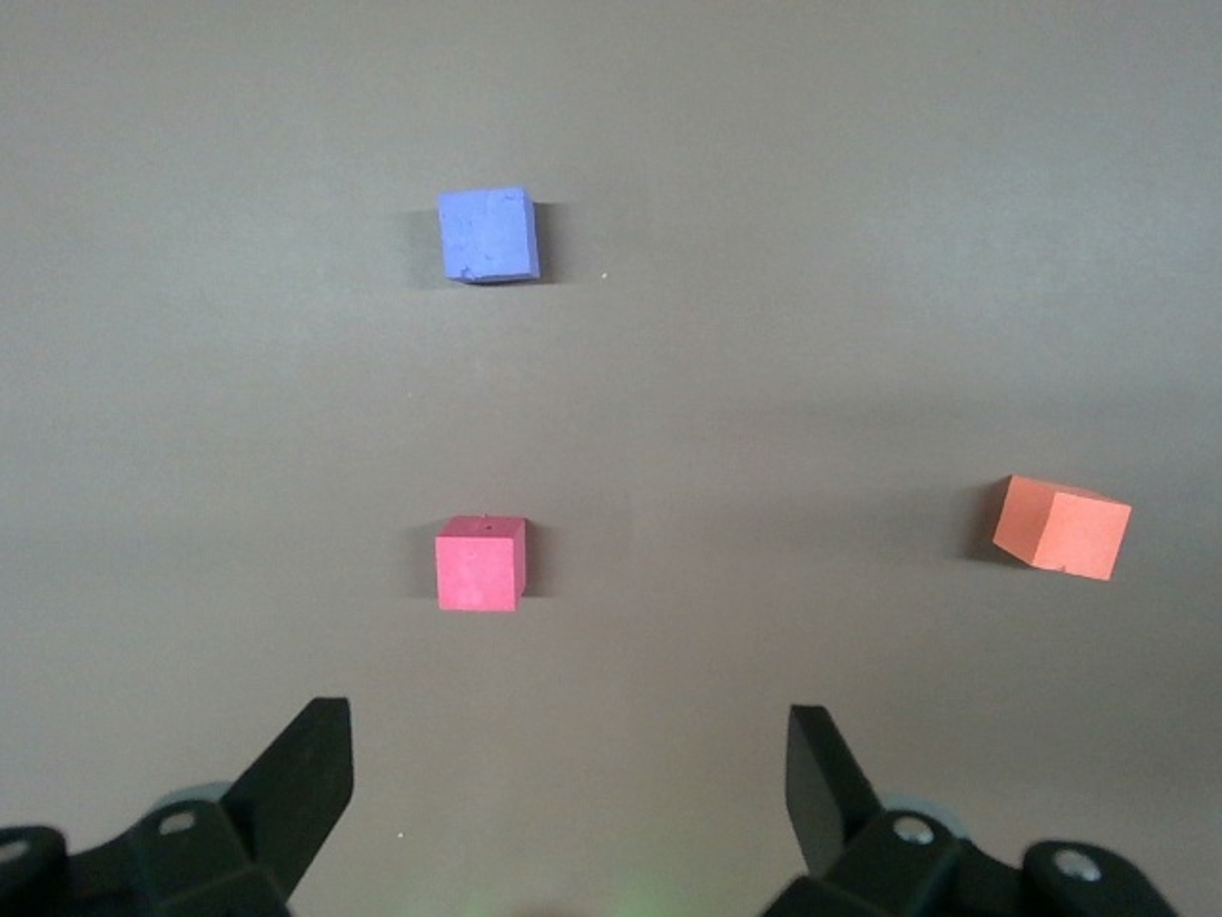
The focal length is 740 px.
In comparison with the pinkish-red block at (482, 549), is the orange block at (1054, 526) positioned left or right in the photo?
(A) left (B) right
(B)

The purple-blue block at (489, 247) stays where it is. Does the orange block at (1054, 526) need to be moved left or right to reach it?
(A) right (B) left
(B)

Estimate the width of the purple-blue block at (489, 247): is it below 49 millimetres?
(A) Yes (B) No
(B)

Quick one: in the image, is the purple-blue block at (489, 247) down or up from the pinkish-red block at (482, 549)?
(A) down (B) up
(B)

